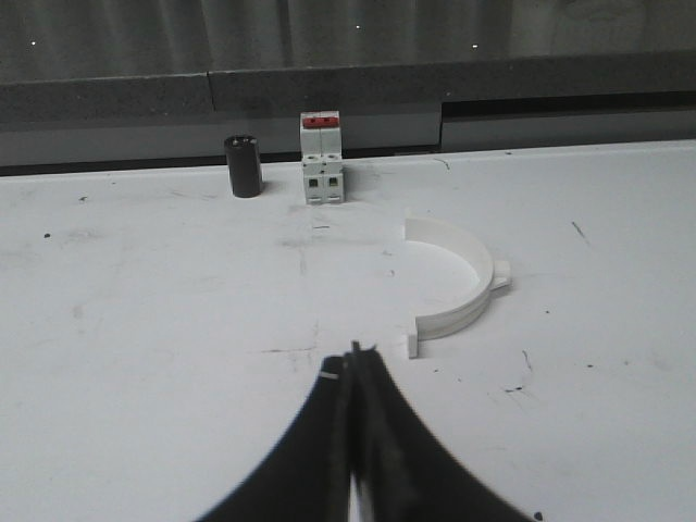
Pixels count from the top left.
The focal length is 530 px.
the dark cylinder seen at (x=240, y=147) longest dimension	6 centimetres
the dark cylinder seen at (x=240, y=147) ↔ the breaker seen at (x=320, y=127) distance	7 centimetres
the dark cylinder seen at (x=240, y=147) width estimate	3 centimetres
